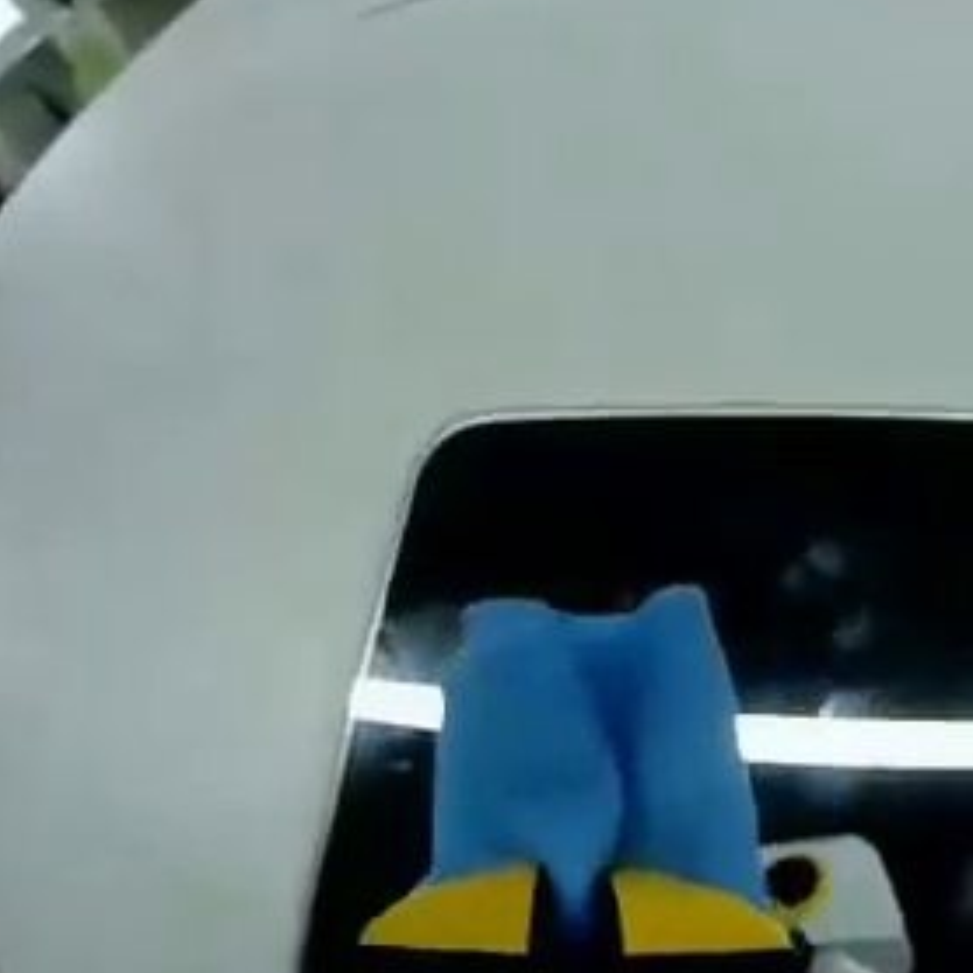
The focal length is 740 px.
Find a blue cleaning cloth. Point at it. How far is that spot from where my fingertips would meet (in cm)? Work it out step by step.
Where the fingertips would meet: pixel (599, 843), depth ≈ 12.8 cm
Blue cleaning cloth: pixel (586, 754), depth ≈ 10.9 cm
Ahead = object depth - fingertip depth = 10.9 - 12.8 = -1.9 cm
Right of the fingertips ≈ -0.4 cm
Down from the fingertips ≈ -2.3 cm
Straight-line distance = sqrt(ahead^2 + right^2 + down^2) = sqrt((-1.9)^2 + (-0.4)^2 + (-2.3)^2) = 3.0 cm
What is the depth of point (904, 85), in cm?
20.9
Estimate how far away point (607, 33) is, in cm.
28.4
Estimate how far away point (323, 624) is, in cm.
17.9
